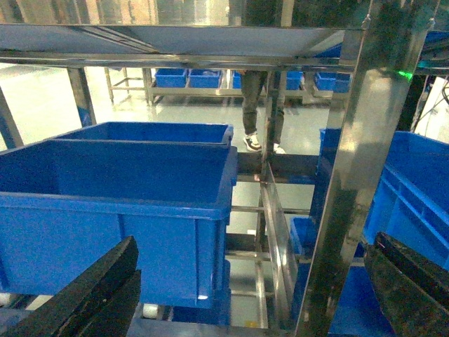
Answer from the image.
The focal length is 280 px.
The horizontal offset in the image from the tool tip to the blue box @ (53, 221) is twenty-four centimetres to the left.
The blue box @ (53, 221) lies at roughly thirty-eight centimetres from the camera.
